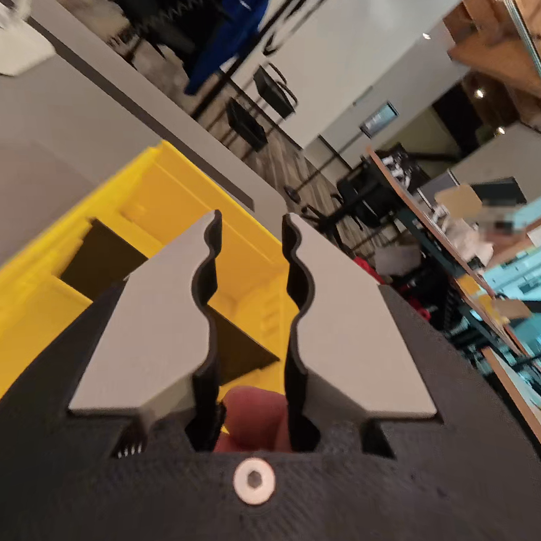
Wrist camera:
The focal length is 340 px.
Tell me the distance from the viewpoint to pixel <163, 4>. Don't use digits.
seventy inches
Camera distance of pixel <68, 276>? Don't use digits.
eleven inches
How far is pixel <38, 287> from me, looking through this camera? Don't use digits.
nine inches
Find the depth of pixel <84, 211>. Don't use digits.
eight inches
